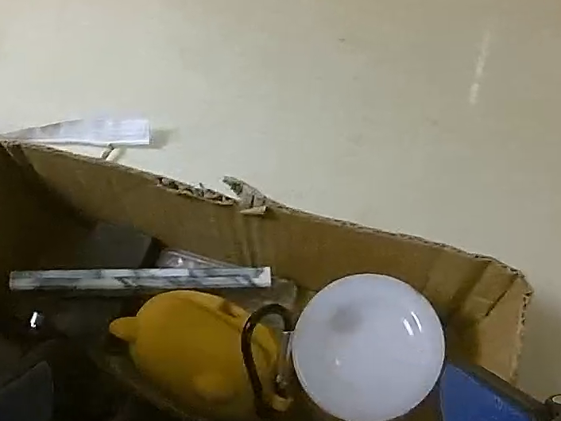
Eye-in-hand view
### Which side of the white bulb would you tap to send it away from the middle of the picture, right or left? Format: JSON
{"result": "left"}

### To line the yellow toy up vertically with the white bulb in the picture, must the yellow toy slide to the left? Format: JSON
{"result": "no"}

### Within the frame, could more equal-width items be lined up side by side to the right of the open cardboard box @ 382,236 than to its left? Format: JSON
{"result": "no"}

